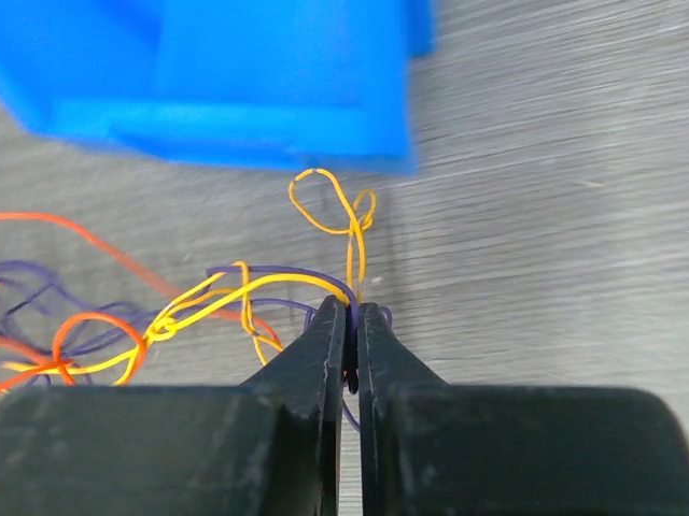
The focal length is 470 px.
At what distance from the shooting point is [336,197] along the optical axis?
0.210 m

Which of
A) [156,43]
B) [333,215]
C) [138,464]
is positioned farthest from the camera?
[156,43]

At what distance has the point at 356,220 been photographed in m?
0.206

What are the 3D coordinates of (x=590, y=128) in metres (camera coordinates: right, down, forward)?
(0.100, -0.053, 0.185)

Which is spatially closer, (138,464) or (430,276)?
(138,464)

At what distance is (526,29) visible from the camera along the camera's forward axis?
19.3cm

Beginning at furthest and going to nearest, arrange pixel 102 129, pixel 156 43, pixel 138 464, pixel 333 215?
pixel 156 43 → pixel 333 215 → pixel 102 129 → pixel 138 464

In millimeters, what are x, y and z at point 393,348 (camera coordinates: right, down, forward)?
(11, 20, 102)

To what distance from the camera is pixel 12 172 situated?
0.845ft

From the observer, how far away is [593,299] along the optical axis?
0.592 ft

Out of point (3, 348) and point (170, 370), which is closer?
point (170, 370)

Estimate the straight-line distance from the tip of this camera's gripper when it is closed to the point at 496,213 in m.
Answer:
0.083

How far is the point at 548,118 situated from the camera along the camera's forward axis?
0.189 metres

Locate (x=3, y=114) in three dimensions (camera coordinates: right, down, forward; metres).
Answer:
(-0.188, -0.079, 0.262)

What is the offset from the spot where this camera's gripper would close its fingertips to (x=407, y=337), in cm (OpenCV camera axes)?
(2.5, 1.6, 4.9)

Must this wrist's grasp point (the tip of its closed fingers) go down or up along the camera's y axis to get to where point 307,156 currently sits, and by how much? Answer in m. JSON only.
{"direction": "up", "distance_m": 0.053}

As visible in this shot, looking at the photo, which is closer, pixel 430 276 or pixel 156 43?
pixel 430 276

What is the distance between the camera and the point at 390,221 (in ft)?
0.667

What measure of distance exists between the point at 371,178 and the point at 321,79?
0.174ft

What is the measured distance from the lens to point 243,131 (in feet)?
0.534

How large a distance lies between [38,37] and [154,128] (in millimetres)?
55

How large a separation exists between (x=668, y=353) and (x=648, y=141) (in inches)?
3.28

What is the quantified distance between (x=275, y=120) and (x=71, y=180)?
0.487 ft

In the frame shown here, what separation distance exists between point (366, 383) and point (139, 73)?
20.4 cm

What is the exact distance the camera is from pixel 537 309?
0.185m

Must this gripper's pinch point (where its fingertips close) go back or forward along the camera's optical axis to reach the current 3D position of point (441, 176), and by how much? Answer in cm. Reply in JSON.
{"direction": "forward", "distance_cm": 4.9}

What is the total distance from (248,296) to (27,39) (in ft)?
0.420
